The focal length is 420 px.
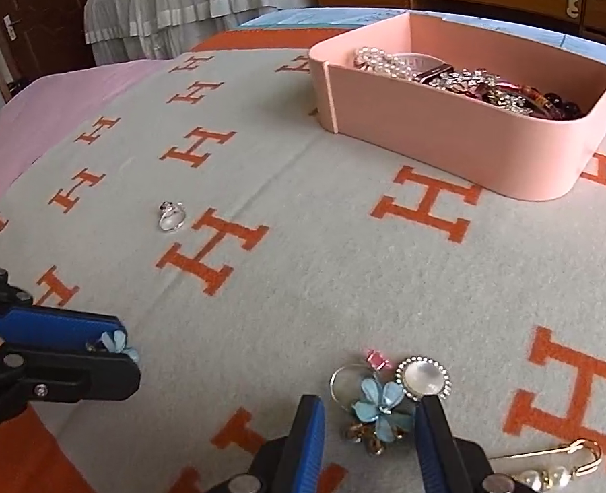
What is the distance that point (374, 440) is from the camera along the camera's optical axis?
0.380ft

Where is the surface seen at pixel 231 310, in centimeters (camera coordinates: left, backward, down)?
(3.0, -17.0, 2.6)

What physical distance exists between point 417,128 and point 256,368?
0.469 feet

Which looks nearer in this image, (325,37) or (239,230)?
(239,230)

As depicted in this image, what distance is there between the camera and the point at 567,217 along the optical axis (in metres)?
0.168

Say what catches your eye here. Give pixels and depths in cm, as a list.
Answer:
- pearl pin [554, 473]: 9.1 cm
- flower brooch [382, 408]: 11.7 cm
- pink tray [536, 158]: 16.3 cm

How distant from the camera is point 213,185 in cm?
24.2

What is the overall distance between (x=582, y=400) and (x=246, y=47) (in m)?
0.479

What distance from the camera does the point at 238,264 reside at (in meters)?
0.188

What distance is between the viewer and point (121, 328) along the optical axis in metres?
0.161

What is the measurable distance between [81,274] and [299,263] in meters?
0.132

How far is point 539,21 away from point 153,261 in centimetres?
113.5

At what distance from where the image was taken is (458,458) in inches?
3.10

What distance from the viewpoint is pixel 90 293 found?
0.201 meters

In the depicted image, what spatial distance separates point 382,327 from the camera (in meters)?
0.148

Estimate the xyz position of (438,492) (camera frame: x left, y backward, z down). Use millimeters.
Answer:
(-29, -75, 54)

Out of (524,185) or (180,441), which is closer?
(180,441)
